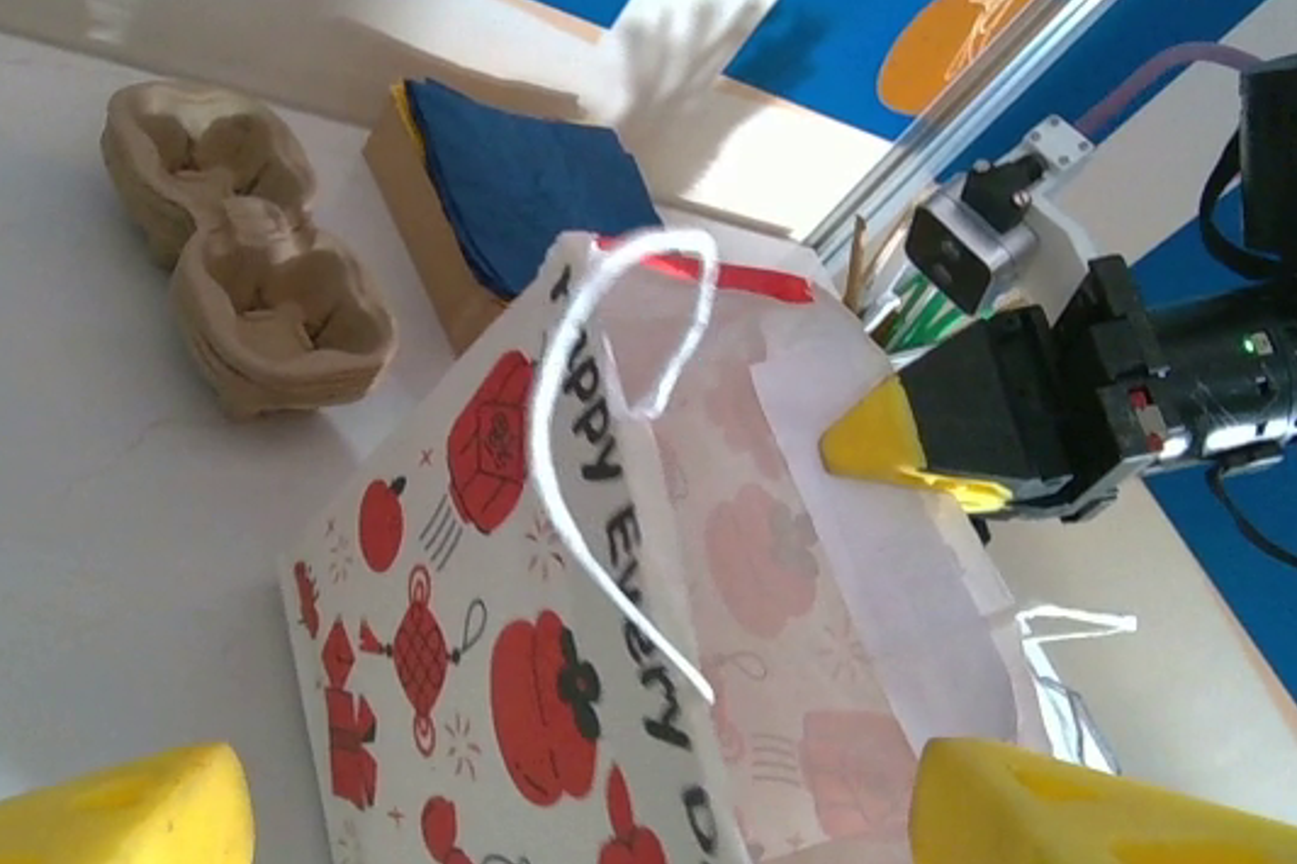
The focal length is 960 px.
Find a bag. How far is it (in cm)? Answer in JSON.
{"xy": [565, 836], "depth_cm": 25.7}
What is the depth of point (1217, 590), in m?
0.757
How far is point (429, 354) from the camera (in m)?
0.625
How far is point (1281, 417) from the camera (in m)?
0.300
